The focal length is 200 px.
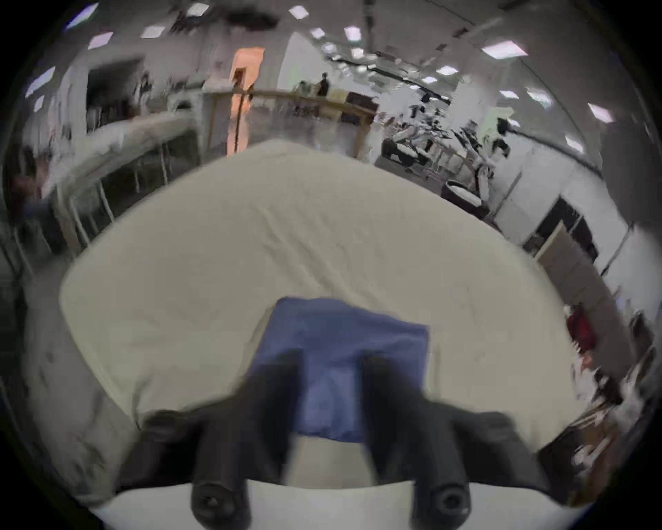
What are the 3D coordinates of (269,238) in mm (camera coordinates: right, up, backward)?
(-124, 53, -377)

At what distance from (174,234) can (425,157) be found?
5053 mm

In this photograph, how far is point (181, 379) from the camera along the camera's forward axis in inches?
6.63

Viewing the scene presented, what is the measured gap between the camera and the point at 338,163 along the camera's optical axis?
2.705 ft

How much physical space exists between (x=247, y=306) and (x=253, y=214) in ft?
0.80

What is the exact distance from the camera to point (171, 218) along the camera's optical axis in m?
0.35

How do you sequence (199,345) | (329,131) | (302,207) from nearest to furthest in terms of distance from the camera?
(199,345)
(302,207)
(329,131)

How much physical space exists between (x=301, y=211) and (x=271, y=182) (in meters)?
0.18

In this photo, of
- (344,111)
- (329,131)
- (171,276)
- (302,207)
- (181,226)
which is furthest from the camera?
(329,131)

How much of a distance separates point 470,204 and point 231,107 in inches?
128.78

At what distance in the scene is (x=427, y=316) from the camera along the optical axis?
334 millimetres

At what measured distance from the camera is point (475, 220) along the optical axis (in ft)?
3.00

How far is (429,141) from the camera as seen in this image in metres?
3.80

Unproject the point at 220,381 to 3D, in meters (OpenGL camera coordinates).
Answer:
(-0.135, -0.140, -0.186)

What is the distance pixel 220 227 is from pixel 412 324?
16.46 inches

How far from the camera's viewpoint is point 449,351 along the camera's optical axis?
0.29 meters

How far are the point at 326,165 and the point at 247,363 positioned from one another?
31.08 inches

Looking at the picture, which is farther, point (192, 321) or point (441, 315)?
point (441, 315)

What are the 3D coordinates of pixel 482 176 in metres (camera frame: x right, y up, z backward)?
(1.991, 1.172, -1.900)

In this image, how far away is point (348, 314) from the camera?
0.945 ft

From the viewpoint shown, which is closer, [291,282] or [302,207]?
[291,282]

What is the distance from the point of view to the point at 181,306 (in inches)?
9.15

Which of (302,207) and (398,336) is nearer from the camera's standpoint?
(398,336)
